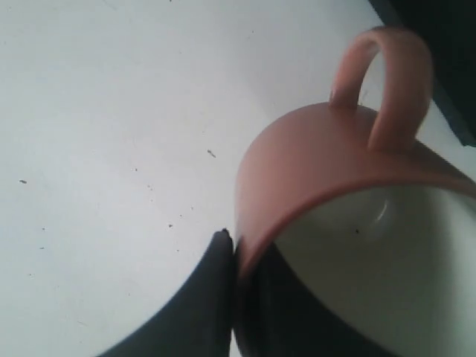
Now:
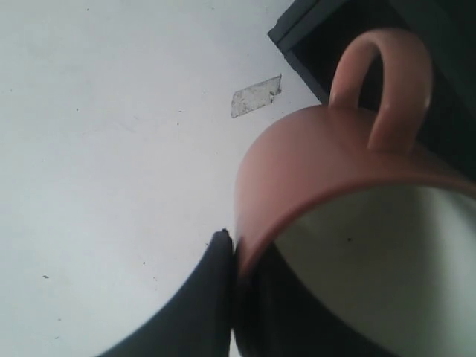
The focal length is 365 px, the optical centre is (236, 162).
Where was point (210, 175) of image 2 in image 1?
[213, 68]
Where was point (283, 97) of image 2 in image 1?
out of view
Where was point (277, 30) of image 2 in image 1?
out of view
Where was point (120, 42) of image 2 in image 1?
out of view
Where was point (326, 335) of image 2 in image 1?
on the gripper
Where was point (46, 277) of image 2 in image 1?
[24, 180]
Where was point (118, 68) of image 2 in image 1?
out of view
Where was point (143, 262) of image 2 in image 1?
[135, 168]
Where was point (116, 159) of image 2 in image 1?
[97, 42]
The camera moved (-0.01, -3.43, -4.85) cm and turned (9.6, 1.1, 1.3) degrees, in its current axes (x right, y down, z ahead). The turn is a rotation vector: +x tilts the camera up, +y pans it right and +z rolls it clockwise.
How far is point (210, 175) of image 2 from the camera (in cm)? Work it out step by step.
Match in image 1: (213, 68)
Lens distortion: small
With the camera's turn undone = (213, 68) rotated by (-9.6, -1.1, -1.3) degrees = (205, 132)
Parallax in y = 132 - 175 = -43 px
Pixels from centre = 132 - 162 = -30 px
Depth = (focal length * move down - pixels from centre * move ahead) / parallax = (365 * (-3.43) - (-30) * (-4.85)) / (-43) = (-1251.95 - 145.5) / (-43) = -1397.45 / (-43) = 32.5 cm
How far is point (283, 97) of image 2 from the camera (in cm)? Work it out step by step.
Match in image 1: out of view, so can't triangulate
Estimated depth ~ 32.4 cm
